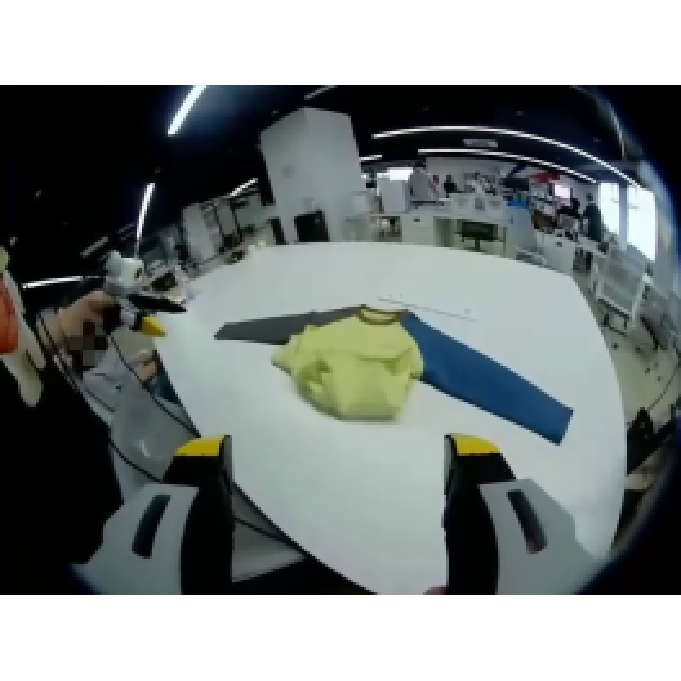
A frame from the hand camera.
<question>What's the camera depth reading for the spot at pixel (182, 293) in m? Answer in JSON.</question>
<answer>{"estimate_m": 1.037}</answer>
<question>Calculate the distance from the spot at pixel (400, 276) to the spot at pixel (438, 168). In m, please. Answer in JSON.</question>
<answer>{"estimate_m": 6.297}</answer>
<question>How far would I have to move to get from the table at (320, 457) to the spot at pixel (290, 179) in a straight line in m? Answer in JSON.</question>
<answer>{"estimate_m": 3.494}</answer>
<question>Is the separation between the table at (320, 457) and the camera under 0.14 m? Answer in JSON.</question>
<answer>{"estimate": false}</answer>
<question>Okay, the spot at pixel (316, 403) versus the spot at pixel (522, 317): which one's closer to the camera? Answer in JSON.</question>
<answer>{"estimate": "spot at pixel (316, 403)"}</answer>
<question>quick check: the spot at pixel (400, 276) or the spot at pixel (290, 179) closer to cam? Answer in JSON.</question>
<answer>{"estimate": "spot at pixel (400, 276)"}</answer>
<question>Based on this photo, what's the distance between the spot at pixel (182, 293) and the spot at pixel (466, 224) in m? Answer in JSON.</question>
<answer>{"estimate_m": 3.286}</answer>
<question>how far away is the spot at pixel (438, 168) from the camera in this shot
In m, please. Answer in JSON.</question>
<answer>{"estimate_m": 4.370}</answer>
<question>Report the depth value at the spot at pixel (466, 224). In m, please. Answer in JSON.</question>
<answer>{"estimate_m": 2.430}</answer>
